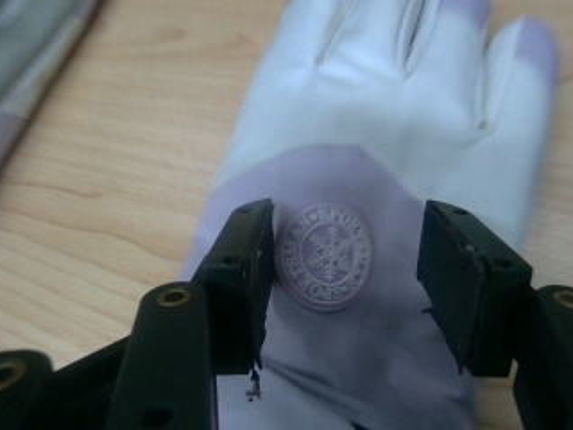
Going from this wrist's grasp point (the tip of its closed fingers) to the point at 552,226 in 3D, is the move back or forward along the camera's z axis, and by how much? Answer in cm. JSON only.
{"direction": "forward", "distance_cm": 2.1}

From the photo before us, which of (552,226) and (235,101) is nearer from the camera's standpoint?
(552,226)

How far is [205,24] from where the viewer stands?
20.4cm

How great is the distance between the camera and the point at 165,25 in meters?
0.209

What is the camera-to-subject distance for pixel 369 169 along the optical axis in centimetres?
10.7

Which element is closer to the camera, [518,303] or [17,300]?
[518,303]

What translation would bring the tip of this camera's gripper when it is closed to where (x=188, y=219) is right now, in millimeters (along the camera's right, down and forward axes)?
(-56, -5, 52)

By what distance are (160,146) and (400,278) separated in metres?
0.129

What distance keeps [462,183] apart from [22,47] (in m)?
0.208

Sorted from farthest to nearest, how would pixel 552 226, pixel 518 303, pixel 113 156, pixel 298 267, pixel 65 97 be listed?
pixel 65 97 → pixel 113 156 → pixel 552 226 → pixel 298 267 → pixel 518 303

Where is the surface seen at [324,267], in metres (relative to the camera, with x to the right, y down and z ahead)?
(0.010, 0.013, 0.097)

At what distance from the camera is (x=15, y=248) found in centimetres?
17.6

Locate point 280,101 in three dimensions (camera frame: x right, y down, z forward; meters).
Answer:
(-0.002, -0.038, 0.130)

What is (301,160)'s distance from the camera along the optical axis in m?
0.113

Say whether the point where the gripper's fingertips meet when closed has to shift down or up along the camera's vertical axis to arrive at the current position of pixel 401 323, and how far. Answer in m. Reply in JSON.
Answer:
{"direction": "down", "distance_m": 0.020}

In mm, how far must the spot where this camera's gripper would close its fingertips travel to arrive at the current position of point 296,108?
44

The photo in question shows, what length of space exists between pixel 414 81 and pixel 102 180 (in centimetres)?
14.0

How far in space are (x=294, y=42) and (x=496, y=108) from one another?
75 mm

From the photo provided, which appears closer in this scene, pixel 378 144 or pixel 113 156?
pixel 378 144

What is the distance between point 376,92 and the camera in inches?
4.60

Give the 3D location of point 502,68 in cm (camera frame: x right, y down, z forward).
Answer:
(6.7, -4.5, 11.6)

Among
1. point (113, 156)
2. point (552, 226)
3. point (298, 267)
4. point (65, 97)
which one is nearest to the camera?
point (298, 267)

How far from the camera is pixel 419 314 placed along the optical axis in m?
0.093

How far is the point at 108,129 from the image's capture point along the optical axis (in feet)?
0.623

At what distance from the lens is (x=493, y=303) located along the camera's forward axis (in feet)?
0.212

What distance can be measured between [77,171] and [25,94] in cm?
4.7
